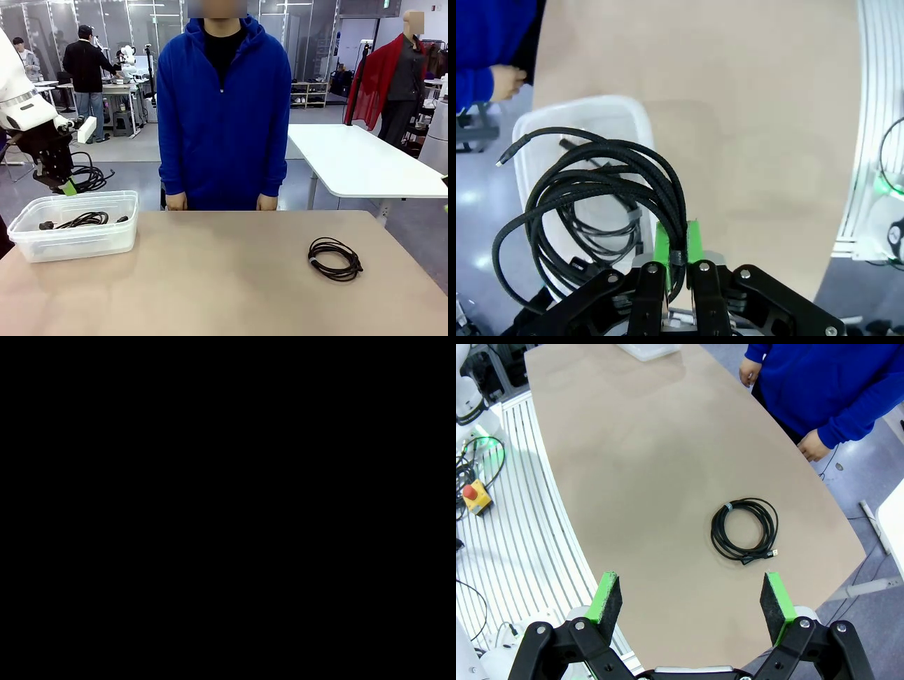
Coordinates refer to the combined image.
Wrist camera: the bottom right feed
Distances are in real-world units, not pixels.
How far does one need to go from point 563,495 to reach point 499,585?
0.34 meters

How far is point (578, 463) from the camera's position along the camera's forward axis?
1.768ft

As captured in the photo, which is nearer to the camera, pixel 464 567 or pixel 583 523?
pixel 583 523

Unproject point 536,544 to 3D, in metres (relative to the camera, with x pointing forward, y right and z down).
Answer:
(0.603, -0.391, 0.074)

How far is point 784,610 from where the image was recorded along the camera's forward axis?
0.333 feet

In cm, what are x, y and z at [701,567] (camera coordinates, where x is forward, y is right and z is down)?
(48.7, 4.0, 9.7)

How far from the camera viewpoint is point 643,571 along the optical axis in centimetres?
47.2

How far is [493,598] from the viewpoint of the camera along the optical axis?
1.741 feet

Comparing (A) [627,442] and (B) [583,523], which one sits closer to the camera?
(B) [583,523]

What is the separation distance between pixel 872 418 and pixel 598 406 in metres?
0.76

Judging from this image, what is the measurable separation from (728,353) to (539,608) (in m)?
2.70

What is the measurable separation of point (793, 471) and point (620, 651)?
61.8 cm

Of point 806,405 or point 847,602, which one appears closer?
point 806,405

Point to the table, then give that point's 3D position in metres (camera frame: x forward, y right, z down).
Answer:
[716, 532], at (0.509, 0.071, 0.030)

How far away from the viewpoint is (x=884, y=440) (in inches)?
81.40

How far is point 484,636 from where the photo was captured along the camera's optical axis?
48.5 centimetres

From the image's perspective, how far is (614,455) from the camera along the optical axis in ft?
1.82

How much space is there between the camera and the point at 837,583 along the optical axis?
505 millimetres
